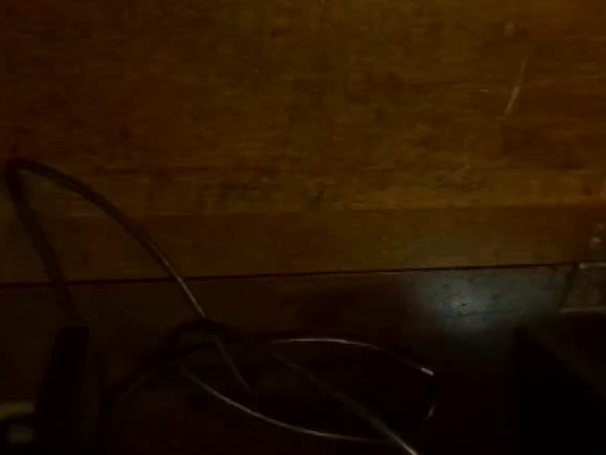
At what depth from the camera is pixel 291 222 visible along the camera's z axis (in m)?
0.424

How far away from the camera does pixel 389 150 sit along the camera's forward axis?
1.378ft

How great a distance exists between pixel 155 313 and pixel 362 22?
0.185 m

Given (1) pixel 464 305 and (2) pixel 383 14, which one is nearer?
(2) pixel 383 14

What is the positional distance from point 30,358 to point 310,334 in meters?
0.162

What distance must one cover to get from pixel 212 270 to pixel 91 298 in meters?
0.068

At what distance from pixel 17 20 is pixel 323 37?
0.470ft

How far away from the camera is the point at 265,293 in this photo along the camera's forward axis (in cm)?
44.1

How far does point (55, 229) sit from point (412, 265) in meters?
0.203

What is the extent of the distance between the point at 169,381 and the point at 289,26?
8.33 inches

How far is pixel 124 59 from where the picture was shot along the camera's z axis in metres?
0.357

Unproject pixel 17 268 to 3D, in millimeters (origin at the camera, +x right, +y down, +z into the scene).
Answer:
(-150, 21, 390)

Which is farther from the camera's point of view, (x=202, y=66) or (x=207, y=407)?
(x=207, y=407)

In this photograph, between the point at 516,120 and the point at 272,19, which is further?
the point at 516,120

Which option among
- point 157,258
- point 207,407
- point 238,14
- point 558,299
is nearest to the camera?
point 238,14

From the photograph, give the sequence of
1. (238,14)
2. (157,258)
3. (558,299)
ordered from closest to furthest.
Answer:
(238,14), (157,258), (558,299)

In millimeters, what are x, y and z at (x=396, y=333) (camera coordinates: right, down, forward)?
(54, 64, 479)

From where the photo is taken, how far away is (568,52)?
42.3cm

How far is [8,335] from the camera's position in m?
0.405

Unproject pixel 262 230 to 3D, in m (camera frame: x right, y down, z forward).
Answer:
(-0.022, 0.002, 0.421)

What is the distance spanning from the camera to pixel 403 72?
40.2 centimetres

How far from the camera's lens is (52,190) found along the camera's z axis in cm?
37.6

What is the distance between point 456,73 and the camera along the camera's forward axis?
41.1 cm
